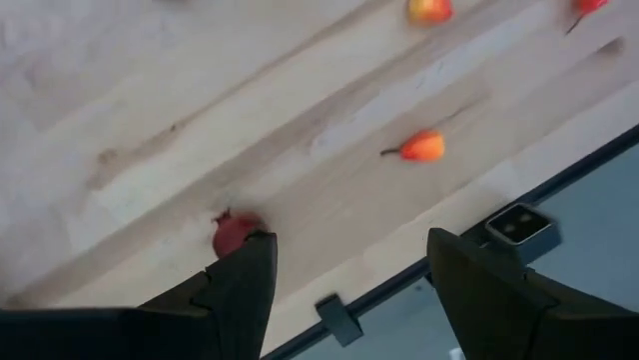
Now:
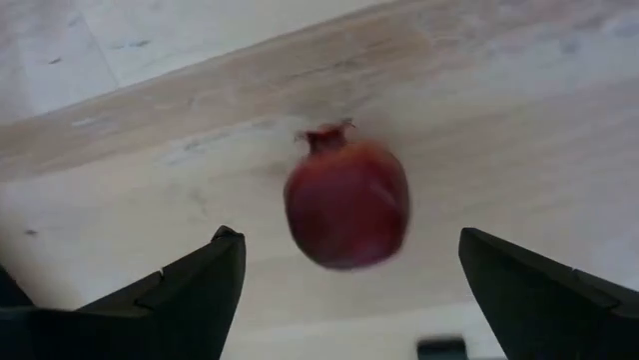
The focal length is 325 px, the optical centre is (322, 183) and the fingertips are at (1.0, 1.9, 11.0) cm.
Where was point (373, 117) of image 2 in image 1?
[241, 201]
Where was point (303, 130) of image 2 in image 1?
[213, 217]
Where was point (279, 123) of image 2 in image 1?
[202, 217]
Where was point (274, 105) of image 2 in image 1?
[198, 210]
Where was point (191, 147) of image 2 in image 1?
[165, 241]
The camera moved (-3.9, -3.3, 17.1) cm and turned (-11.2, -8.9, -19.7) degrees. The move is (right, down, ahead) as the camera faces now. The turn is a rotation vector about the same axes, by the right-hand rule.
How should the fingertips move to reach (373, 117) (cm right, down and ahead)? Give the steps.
In image 1: (241, 201)
Lens distortion: small
Without the rotation = (241, 201) rotated by (11.2, 8.9, 19.7) degrees = (301, 119)
Shift in x = 301 - 373 = -72 px
Pixels from centre = 301 - 322 = -21 px
Depth = (focal length * move right - pixels from centre * move ahead) / shift = (325 * (-3.9) - (-21) * 17.1) / (-72) = (-1267.5 - (-359.1)) / (-72) = -908.4 / (-72) = 12.6 cm
Right of the camera = (x - centre x) * depth / focal length = (373 - 322) * 12.6 / 325 = 2.0 cm
Down from the camera = (y - centre y) * depth / focal length = (117 - 183) * 12.6 / 325 = -2.6 cm
From the fingertips = (right, down, depth) - fingertips = (2.0, -2.6, 12.6) - (1.0, 1.9, 11.0) = (1.0, -4.5, 1.6) cm
If I closed now, would that point be between the fingertips? no
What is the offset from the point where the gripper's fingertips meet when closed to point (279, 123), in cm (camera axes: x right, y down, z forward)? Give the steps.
In image 1: (202, 217)
Lens distortion: small, but the parallax is too slight for a reliable depth
Depth by eye ~ 13.6 cm
Right of the camera = (x - centre x) * depth / focal length = (279 - 322) * 13.6 / 325 = -1.8 cm
Down from the camera = (y - centre y) * depth / focal length = (123 - 183) * 13.6 / 325 = -2.5 cm
From the fingertips = (right, down, depth) - fingertips = (-1.8, -2.5, 13.6) - (1.0, 1.9, 11.0) = (-2.8, -4.4, 2.6) cm
If I closed now, would that point be between the fingertips? no
